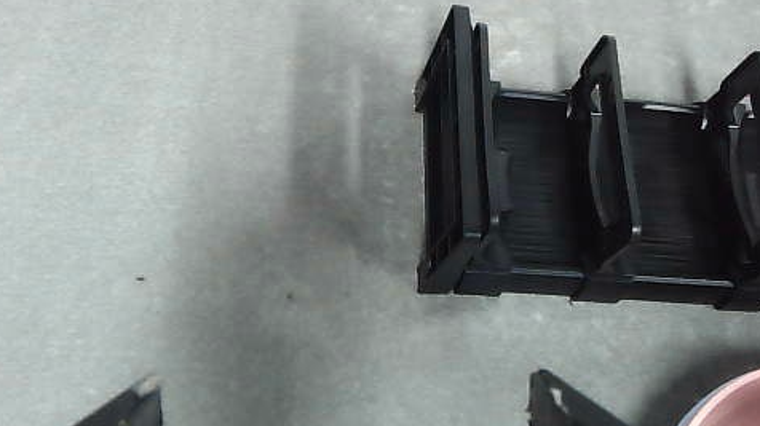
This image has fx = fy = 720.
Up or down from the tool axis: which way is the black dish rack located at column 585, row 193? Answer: Down.
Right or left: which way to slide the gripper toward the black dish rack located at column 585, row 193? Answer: Right.
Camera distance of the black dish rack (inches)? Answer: Around 15.4 inches.
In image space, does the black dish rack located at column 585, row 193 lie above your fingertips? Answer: Yes.
